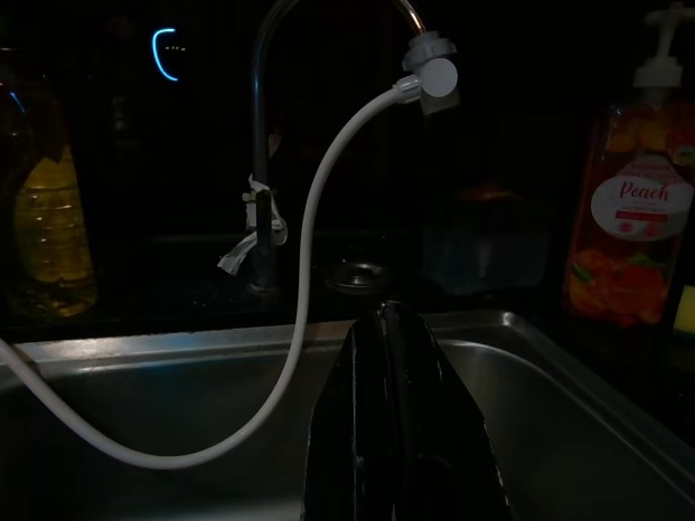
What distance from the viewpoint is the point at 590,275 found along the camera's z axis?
453mm

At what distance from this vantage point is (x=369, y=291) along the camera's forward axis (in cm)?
51.3

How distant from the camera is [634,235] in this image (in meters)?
0.429

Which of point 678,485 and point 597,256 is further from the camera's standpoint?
point 597,256

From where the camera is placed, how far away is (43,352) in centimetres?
41.4

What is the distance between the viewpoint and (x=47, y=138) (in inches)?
15.68

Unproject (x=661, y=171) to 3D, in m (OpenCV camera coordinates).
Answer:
(0.282, -0.080, 0.408)

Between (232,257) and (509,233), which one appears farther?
(509,233)

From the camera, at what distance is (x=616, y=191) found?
0.423 metres

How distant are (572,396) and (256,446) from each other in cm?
29.8

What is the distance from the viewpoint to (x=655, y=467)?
1.024 feet

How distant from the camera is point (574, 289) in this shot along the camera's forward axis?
464 millimetres

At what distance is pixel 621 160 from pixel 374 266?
0.272m

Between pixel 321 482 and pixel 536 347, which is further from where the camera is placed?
pixel 536 347

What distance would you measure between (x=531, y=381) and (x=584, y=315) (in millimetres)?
97

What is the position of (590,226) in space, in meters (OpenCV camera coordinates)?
(0.237, -0.033, 0.444)

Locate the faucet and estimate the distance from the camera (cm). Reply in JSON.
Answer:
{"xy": [260, 123], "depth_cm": 43.7}

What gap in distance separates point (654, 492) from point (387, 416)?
0.339 metres
